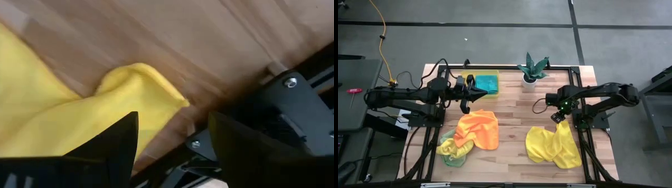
**Question:** What is the Euclidean distance from the gripper fingertips to the black frame rail at (289, 110)?
(A) 12.4 centimetres
(B) 7.3 centimetres
(C) 4.3 centimetres
(D) 21.2 centimetres
**Answer:** A

